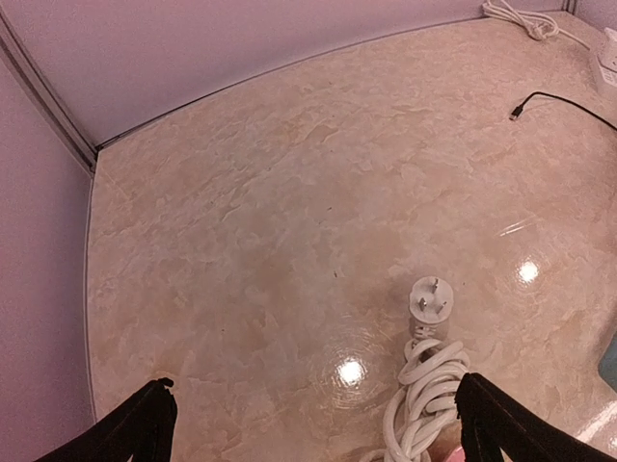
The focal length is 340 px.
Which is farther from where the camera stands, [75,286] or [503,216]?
[75,286]

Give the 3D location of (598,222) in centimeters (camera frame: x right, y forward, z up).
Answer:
(30.7, 27.2, 0.9)

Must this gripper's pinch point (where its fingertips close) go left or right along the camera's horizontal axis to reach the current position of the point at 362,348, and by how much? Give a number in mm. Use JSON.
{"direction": "right", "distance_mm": 41}

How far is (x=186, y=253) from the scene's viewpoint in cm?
34.2

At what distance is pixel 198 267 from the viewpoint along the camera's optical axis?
32.9 cm

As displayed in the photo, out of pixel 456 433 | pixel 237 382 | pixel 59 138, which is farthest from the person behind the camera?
pixel 59 138

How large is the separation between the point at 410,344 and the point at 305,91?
0.372 meters

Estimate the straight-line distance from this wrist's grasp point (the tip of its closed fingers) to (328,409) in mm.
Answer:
167

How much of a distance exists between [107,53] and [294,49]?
1.021 feet

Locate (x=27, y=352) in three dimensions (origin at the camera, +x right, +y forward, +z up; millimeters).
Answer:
(-285, 245, -122)

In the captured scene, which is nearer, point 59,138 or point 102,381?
point 102,381

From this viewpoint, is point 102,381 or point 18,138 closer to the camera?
point 102,381

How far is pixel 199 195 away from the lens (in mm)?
384

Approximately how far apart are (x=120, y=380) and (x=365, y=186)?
31.7cm

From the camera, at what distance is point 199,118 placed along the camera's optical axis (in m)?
0.474

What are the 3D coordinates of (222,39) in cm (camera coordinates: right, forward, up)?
(-13.9, 47.2, 30.6)

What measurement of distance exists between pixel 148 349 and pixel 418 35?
627 mm

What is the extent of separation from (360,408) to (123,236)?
0.325 meters

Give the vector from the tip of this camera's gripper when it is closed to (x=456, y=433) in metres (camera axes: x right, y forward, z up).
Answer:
(0.108, 0.113, -0.100)

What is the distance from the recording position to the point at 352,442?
0.719 feet

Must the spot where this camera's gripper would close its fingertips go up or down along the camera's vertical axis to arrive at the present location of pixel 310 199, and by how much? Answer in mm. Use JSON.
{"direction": "up", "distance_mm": 84}

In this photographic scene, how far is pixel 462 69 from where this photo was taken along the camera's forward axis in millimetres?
443

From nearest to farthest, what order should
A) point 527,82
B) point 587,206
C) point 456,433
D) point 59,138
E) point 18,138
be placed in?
point 456,433 → point 587,206 → point 18,138 → point 527,82 → point 59,138

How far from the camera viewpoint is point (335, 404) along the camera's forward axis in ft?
0.780

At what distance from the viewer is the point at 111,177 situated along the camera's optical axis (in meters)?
0.443

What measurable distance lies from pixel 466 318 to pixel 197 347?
23.4 centimetres

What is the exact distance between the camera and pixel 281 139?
1.352ft
